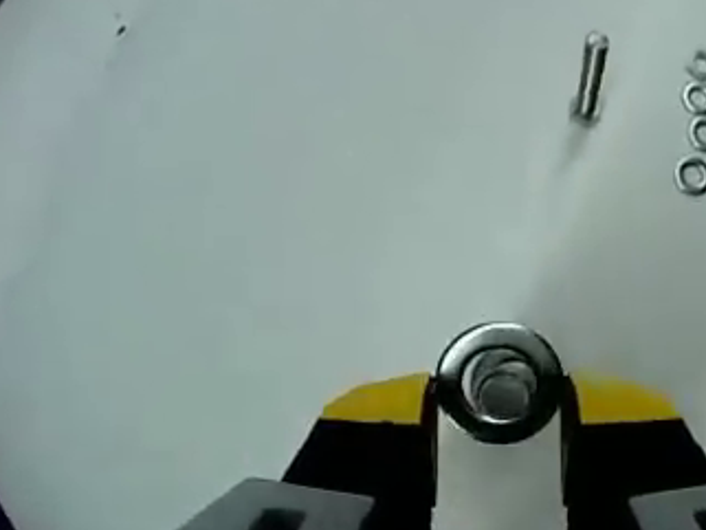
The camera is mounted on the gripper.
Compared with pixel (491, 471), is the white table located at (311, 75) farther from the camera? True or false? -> true
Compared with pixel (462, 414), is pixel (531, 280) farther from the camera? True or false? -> true
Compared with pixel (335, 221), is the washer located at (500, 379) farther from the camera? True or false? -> false
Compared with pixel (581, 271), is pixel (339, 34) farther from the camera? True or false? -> true
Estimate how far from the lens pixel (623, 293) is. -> Maybe 177 mm.
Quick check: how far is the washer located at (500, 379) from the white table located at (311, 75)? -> Just about 205 mm.
